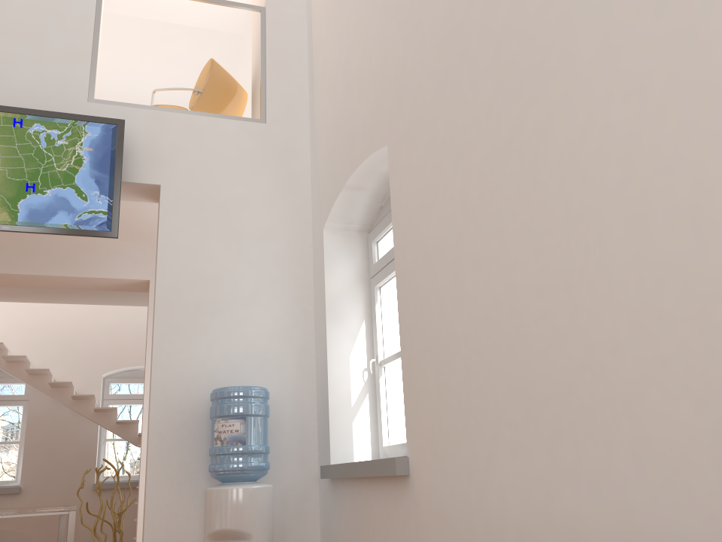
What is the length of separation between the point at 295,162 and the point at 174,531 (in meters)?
2.75

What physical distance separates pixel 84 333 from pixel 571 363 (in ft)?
32.0

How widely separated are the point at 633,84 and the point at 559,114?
331 mm

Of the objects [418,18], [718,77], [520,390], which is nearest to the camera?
[718,77]

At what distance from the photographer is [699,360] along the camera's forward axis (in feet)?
5.05

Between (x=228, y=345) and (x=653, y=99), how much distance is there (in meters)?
3.49

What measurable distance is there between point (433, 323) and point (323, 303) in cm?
183

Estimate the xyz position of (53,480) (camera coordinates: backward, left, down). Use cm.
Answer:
(-967, 445, 302)

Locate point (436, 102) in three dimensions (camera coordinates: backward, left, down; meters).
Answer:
(-3.01, -0.34, -0.76)

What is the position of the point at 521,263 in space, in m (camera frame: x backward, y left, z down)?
(-2.28, -0.55, -0.03)

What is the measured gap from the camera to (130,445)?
12.1 meters

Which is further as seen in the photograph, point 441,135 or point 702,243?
point 441,135

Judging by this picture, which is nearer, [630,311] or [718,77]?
[718,77]

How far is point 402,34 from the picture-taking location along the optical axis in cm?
346

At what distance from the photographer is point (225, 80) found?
17.2 ft

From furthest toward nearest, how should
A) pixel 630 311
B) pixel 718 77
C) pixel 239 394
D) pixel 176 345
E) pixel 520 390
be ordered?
pixel 176 345 > pixel 239 394 > pixel 520 390 > pixel 630 311 > pixel 718 77

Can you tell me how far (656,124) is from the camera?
170cm

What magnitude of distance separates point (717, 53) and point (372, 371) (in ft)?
11.0

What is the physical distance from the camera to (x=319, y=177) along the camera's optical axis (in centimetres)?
496

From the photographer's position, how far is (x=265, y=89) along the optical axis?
5.33 meters

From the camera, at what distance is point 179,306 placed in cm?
460

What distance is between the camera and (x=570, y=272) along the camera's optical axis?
2.02 meters

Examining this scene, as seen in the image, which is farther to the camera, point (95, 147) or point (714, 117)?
point (95, 147)
